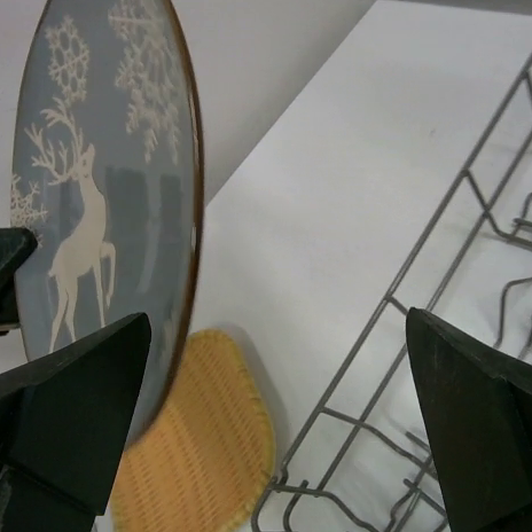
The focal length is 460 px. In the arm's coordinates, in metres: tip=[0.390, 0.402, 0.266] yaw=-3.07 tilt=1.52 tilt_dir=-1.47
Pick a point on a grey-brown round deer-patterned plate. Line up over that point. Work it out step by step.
Grey-brown round deer-patterned plate: at (99, 130)
Where the gripper would land: (471, 459)
Offset right in the picture ≈ -0.052 m
Offset up in the picture ≈ 0.081 m
Picture right, in the arm's axes = (cos(yaw), sin(yaw)) = (cos(-3.07), sin(-3.07)) = (-0.997, -0.072)
Picture up, in the arm's axes = (-sin(yaw), cos(yaw)) = (0.072, -0.997)
Move = offset right * picture right + offset up * picture up = -0.052 * (-0.997, -0.072) + 0.081 * (0.072, -0.997) = (0.058, -0.077) m
New position = tip + move = (0.390, 0.402) + (0.058, -0.077) = (0.448, 0.325) m
Distance to move = sqrt(0.058^2 + (-0.077)^2) = 0.096 m
Lined up before the move (within 0.02 m)? 0.096 >= 0.02, so no
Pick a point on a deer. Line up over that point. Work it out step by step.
Deer: at (80, 253)
Where the gripper would land: (471, 459)
Offset right in the picture ≈ -0.098 m
Offset up in the picture ≈ 0.057 m
Picture right, in the arm's axes = (cos(yaw), sin(yaw)) = (cos(-3.07), sin(-3.07)) = (-0.997, -0.072)
Picture up, in the arm's axes = (-sin(yaw), cos(yaw)) = (0.072, -0.997)
Move = offset right * picture right + offset up * picture up = -0.098 * (-0.997, -0.072) + 0.057 * (0.072, -0.997) = (0.102, -0.050) m
New position = tip + move = (0.390, 0.402) + (0.102, -0.050) = (0.492, 0.352) m
Distance to move = sqrt(0.102^2 + (-0.050)^2) = 0.114 m
Lined up before the move (within 0.02 m)? 0.114 >= 0.02, so no
